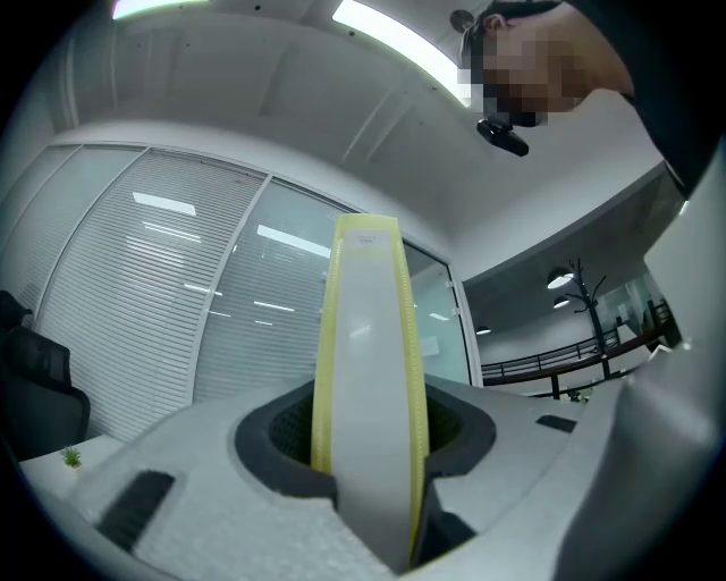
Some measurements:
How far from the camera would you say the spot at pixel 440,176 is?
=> 83.9 inches
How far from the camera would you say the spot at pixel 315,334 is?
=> 31.9 inches
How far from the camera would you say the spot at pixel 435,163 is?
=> 77.9 inches
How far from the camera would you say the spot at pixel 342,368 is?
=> 2.7 inches
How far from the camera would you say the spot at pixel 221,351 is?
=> 22.0 inches
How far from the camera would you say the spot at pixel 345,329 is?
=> 3.1 inches
